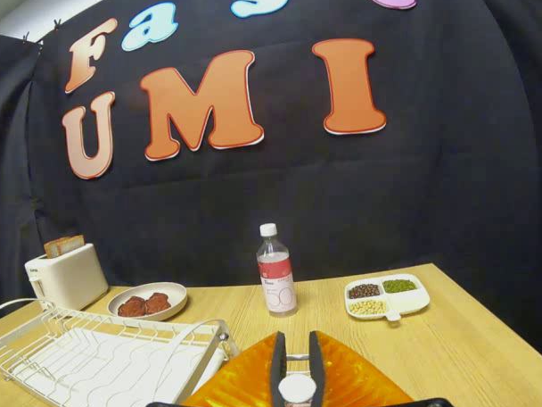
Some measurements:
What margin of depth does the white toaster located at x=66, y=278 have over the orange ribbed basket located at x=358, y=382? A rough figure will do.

Around 43 cm.

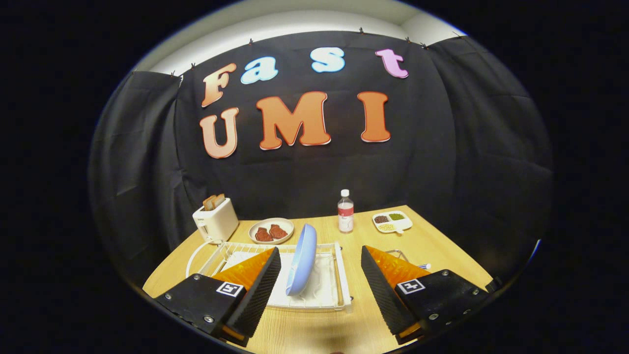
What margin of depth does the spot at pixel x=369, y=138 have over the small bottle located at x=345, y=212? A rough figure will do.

Around 15 cm.

